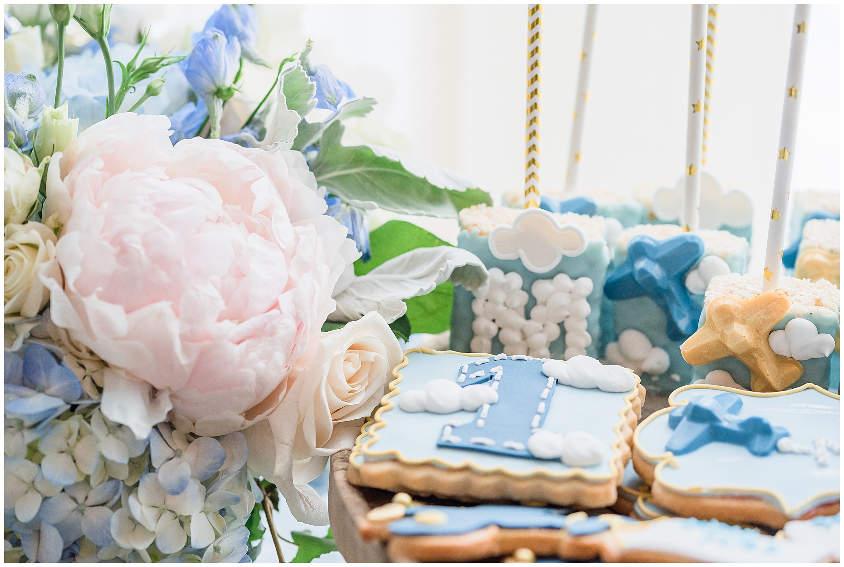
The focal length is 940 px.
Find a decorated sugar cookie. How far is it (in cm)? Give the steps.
Pixel: (500, 430)
Edge pixels: (358, 437), (634, 422)
Apparent span = √((634 - 358)² + (437 - 422)²) = 276 px
Physical span ≈ 8.3 cm
Depth = focal length × physical span / apparent span = 940 × 8.3 / 276 = 28.3 cm
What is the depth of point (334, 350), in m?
0.30
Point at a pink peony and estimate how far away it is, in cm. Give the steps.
Pixel: (190, 270)
Edge pixels: (109, 118), (266, 412)
Apparent span = √((266 - 109)² + (412 - 118)²) = 333 px
Physical span ≈ 9.8 cm
Depth = focal length × physical span / apparent span = 940 × 9.8 / 333 = 27.7 cm
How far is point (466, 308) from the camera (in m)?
0.38
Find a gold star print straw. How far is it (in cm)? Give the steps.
Pixel: (785, 151)
Edge pixels: (769, 288), (802, 4)
Apparent span = √((802 - 769)² + (288 - 4)²) = 286 px
Physical span ≈ 9.8 cm
Depth = focal length × physical span / apparent span = 940 × 9.8 / 286 = 32.2 cm
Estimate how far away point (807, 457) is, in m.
0.27
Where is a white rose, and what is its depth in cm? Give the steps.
Pixel: (324, 409)
Edge pixels: (278, 488), (380, 316)
Apparent span = √((380 - 278)² + (488 - 316)²) = 200 px
Physical span ≈ 6.5 cm
Depth = focal length × physical span / apparent span = 940 × 6.5 / 200 = 30.6 cm
